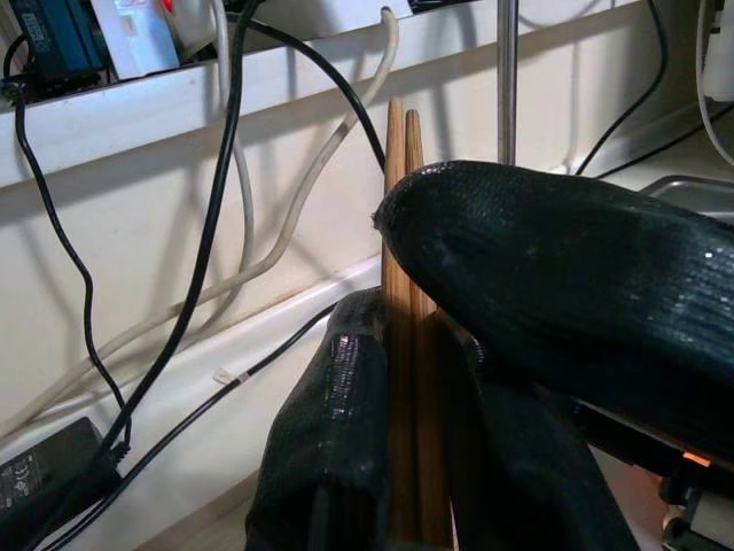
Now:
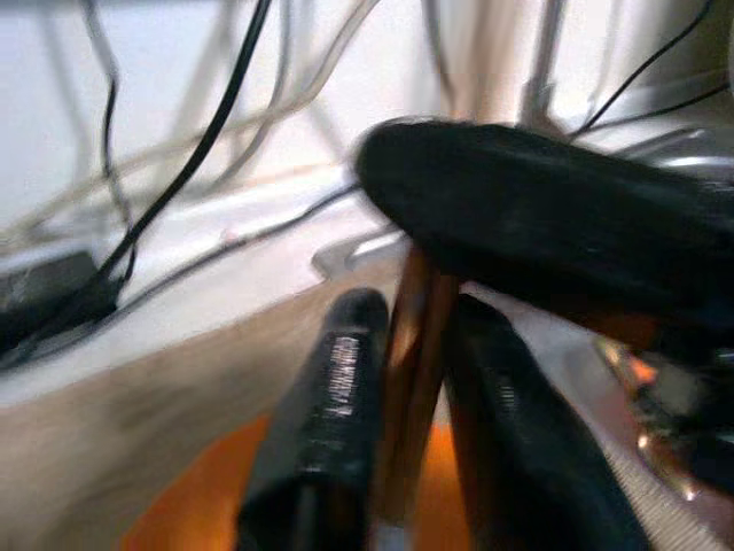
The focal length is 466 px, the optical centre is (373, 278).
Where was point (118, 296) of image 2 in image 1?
[119, 464]
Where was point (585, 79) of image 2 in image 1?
[556, 146]
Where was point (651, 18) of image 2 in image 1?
[612, 78]
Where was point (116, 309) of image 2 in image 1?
[120, 483]
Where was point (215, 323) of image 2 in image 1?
[211, 484]
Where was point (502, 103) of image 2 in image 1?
hidden
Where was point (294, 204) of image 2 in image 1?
[280, 331]
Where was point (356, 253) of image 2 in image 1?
hidden
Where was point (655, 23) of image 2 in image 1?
[617, 81]
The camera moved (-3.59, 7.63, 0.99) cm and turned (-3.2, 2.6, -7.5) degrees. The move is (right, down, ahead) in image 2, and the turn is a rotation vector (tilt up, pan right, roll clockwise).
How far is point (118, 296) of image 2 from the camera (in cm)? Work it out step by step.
Same point in image 1: (119, 464)
Lens distortion: small
With the camera's turn undone = (119, 464) rotated by (3.2, -2.6, 7.5) degrees = (75, 403)
Shift in y = 403 − 296 = 107 px
Pixels from centre = 403 − 278 = 125 px
Depth = (focal length × move down − pixels from centre × move ahead) ÷ shift = (466 × 7.63 − 125 × 0.99) ÷ 107 = (3555.58 − 123.75) ÷ 107 = 3431.83 ÷ 107 = 32.1 cm
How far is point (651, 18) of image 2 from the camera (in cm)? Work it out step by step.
Same point in image 1: (612, 78)
Lens distortion: small
With the camera's turn undone = (612, 78) rotated by (3.2, -2.6, 7.5) degrees = (617, 84)
Shift in y = 84 − 18 = 66 px
Pixels from centre = 84 − 278 = -194 px
Depth = (focal length × move down − pixels from centre × move ahead) ÷ shift = (466 × 7.63 − (-194) × 0.99) ÷ 66 = (3555.58 − (-192.06)) ÷ 66 = 3747.64 ÷ 66 = 56.8 cm
